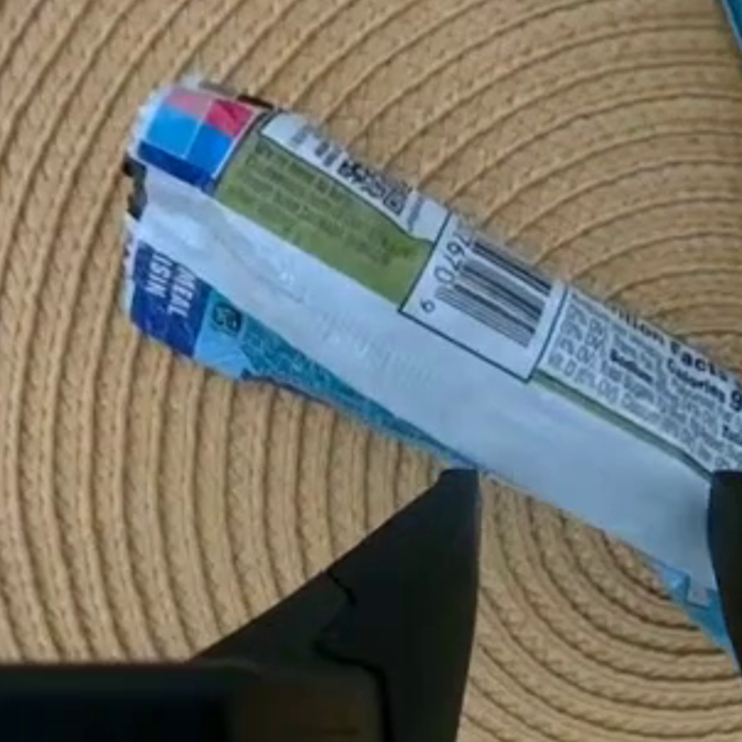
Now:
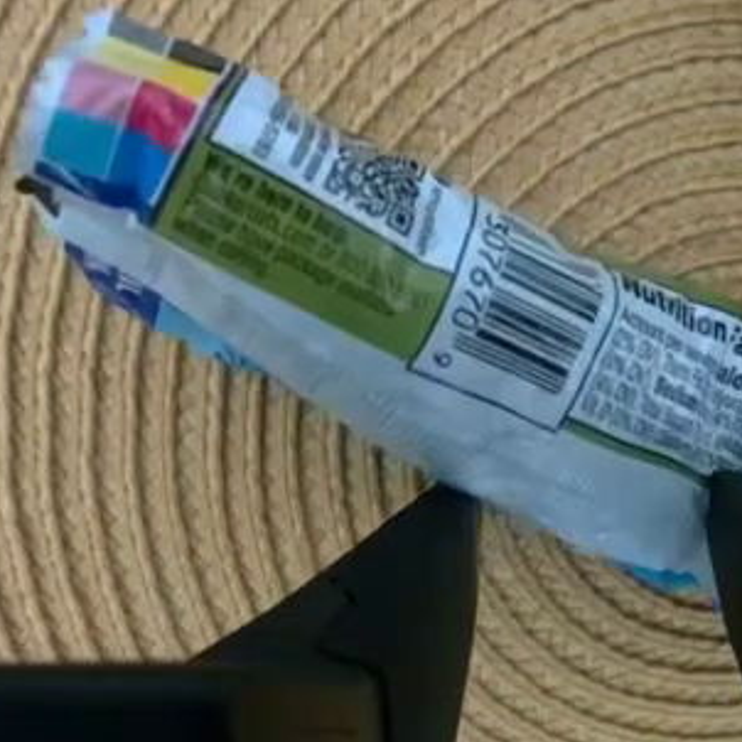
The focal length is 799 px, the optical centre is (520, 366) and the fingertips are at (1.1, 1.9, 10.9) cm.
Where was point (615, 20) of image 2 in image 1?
[610, 127]
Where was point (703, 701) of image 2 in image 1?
[663, 705]
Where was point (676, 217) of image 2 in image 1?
[655, 294]
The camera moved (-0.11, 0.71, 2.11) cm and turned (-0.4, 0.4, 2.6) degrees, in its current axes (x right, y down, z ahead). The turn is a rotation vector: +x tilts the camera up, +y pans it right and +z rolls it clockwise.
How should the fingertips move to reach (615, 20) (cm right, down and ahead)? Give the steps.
In image 1: (610, 127)
Lens distortion: small
Without the rotation = (610, 127) rotated by (0.4, -0.4, -2.6) degrees = (593, 117)
Shift in y = 117 − 20 = 97 px
Pixels from centre = 117 − 366 = -249 px
Depth = (focal length × move down − pixels from centre × move ahead) / shift = (799 × 0.71 − (-249) × 2.11) / 97 = (567.29 − (-525.39)) / 97 = 1092.68 / 97 = 11.3 cm
Right of the camera = (x − centre x) × depth / focal length = (615 − 520) × 11.3 / 799 = 1.3 cm
Down from the camera = (y − centre y) × depth / focal length = (20 − 366) × 11.3 / 799 = -4.9 cm
From the fingertips = (right, down, depth) − fingertips = (1.3, -4.9, 11.3) − (1.1, 1.9, 10.9) = (0.2, -6.8, 0.4) cm
If I closed now, would that point be between the fingertips? no
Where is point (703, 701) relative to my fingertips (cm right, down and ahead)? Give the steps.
In image 1: (663, 705)
Lens distortion: small
Without the rotation = (663, 705) rotated by (0.4, -0.4, -2.6) degrees = (672, 691)
Shift in x = 672 − 703 = -31 px
Pixels from centre = 672 − 520 = 152 px
Depth = (focal length × move right − pixels from centre × move ahead) / shift = (799 × (-0.11) − 152 × 2.11) / (-31) = (-87.89 − 320.72) / (-31) = -408.61 / (-31) = 13.2 cm
Right of the camera = (x − centre x) × depth / focal length = (703 − 520) × 13.2 / 799 = 3.0 cm
Down from the camera = (y − centre y) × depth / focal length = (701 − 366) × 13.2 / 799 = 5.5 cm
From the fingertips = (right, down, depth) − fingertips = (3.0, 5.5, 13.2) − (1.1, 1.9, 10.9) = (1.9, 3.6, 2.3) cm
If I closed now, would that point be between the fingertips? no
